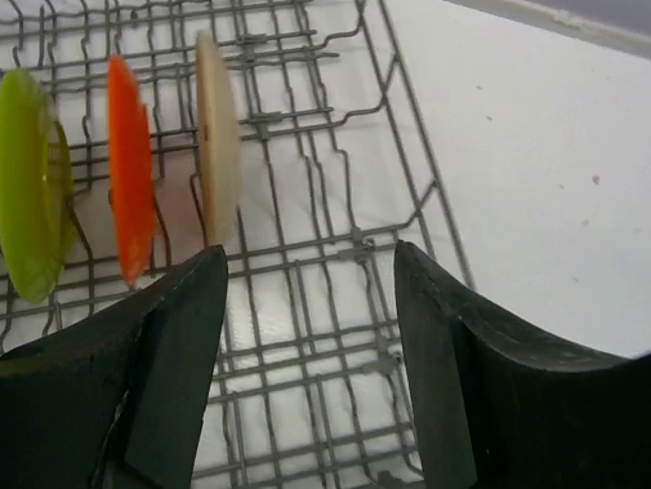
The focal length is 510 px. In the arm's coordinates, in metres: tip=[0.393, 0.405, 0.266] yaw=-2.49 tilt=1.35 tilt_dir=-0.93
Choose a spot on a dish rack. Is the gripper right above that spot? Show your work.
Dish rack: at (310, 416)
Where the gripper would land: (304, 371)
Error right in the picture ≈ 0.005 m
Error up in the picture ≈ -0.029 m
Picture right, in the arm's axes = (cos(yaw), sin(yaw)) = (cos(-2.49), sin(-2.49)) = (-0.795, -0.606)
Picture up, in the arm's axes = (-sin(yaw), cos(yaw)) = (0.606, -0.795)
Move = error right · picture right + error up · picture up = 0.005 · (-0.795, -0.606) + (-0.029) · (0.606, -0.795) = (-0.022, 0.020) m
Goal = tip + move = (0.393, 0.405) + (-0.022, 0.020) = (0.371, 0.425) m
Length of the move = √((-0.022)² + 0.020²) = 0.030 m
Lined up (within 0.02 m)? 0.030 ≥ 0.02, so no
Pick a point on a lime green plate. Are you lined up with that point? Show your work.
Lime green plate: at (32, 183)
Where the gripper would land: (304, 371)
Error right in the picture ≈ -0.152 m
Error up in the picture ≈ 0.082 m
Picture right, in the arm's axes = (cos(yaw), sin(yaw)) = (cos(-2.49), sin(-2.49)) = (-0.795, -0.606)
Picture up, in the arm's axes = (-sin(yaw), cos(yaw)) = (0.606, -0.795)
Move = error right · picture right + error up · picture up = -0.152 · (-0.795, -0.606) + 0.082 · (0.606, -0.795) = (0.171, 0.027) m
Goal = tip + move = (0.393, 0.405) + (0.171, 0.027) = (0.564, 0.432) m
Length of the move = √(0.171² + 0.027²) = 0.173 m
Lined up (within 0.02 m)? 0.173 ≥ 0.02, so no
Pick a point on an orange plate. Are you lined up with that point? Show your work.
Orange plate: at (129, 149)
Where the gripper would land: (304, 371)
Error right in the picture ≈ -0.096 m
Error up in the picture ≈ 0.095 m
Picture right, in the arm's axes = (cos(yaw), sin(yaw)) = (cos(-2.49), sin(-2.49)) = (-0.795, -0.606)
Picture up, in the arm's axes = (-sin(yaw), cos(yaw)) = (0.606, -0.795)
Move = error right · picture right + error up · picture up = -0.096 · (-0.795, -0.606) + 0.095 · (0.606, -0.795) = (0.134, -0.017) m
Goal = tip + move = (0.393, 0.405) + (0.134, -0.017) = (0.527, 0.388) m
Length of the move = √(0.134² + (-0.017)²) = 0.135 m
Lined up (within 0.02 m)? 0.135 ≥ 0.02, so no
